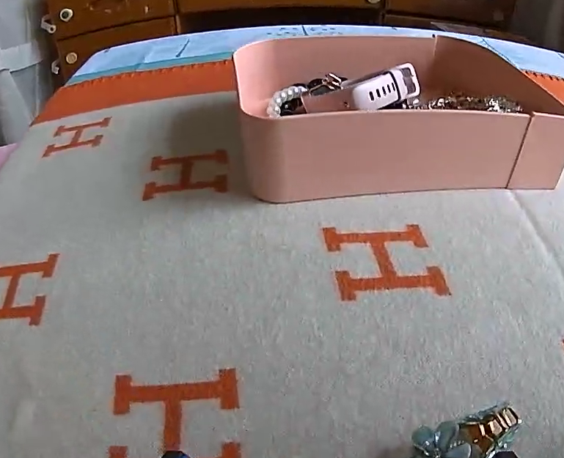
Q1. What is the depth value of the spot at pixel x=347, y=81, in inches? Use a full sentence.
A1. Relative to the camera, the spot at pixel x=347, y=81 sits at a depth of 11.1 in.

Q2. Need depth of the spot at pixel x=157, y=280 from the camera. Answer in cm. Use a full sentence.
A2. From the lens, the spot at pixel x=157, y=280 is about 18.6 cm away.

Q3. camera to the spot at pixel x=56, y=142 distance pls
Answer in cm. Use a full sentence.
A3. The spot at pixel x=56, y=142 lies at roughly 29.8 cm from the camera.

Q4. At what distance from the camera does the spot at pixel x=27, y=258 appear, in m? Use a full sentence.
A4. From the lens, the spot at pixel x=27, y=258 is about 0.205 m away.

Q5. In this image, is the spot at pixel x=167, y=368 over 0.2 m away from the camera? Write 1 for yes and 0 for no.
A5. 0

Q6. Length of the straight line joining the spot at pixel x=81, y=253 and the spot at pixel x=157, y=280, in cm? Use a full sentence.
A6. Between the spot at pixel x=81, y=253 and the spot at pixel x=157, y=280, the distance is 4.9 cm.

